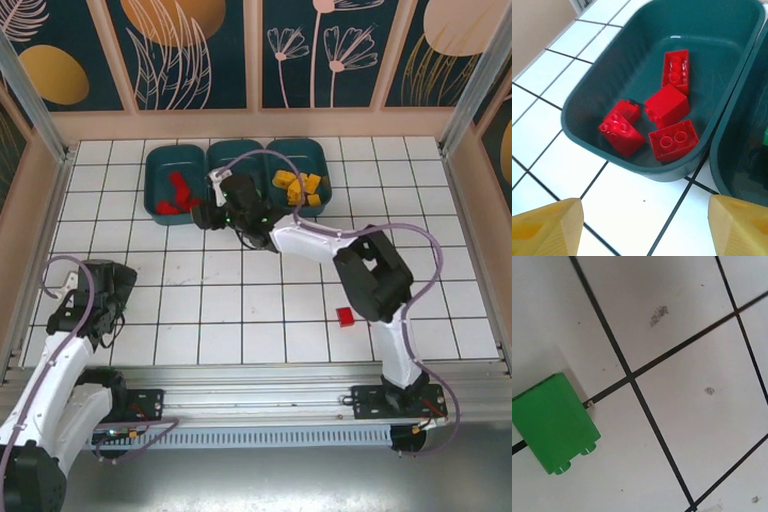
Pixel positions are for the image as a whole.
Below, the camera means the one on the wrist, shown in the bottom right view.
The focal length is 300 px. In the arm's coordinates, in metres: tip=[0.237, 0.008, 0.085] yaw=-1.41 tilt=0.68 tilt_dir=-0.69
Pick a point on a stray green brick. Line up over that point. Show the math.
Stray green brick: pixel (552, 422)
Spot straight below the gripper: (573, 464)
Error right in the image ≈ -0.010 m
Error up in the image ≈ 0.021 m
Image right, in the arm's axes = (cos(yaw), sin(yaw)) = (cos(-1.41), sin(-1.41)) = (0.160, -0.987)
Image up, in the arm's axes = (-sin(yaw), cos(yaw)) = (0.987, 0.160)
Move = error right × image right + error up × image up = -0.010 × (0.160, -0.987) + 0.021 × (0.987, 0.160) = (0.019, 0.013) m
Goal = tip + move = (0.237, 0.008) + (0.019, 0.013) = (0.256, 0.021) m
Distance to move = √(0.019² + 0.013²) = 0.023 m
Lined up before moving (within 0.02 m)? 0.023 ≥ 0.02, so no
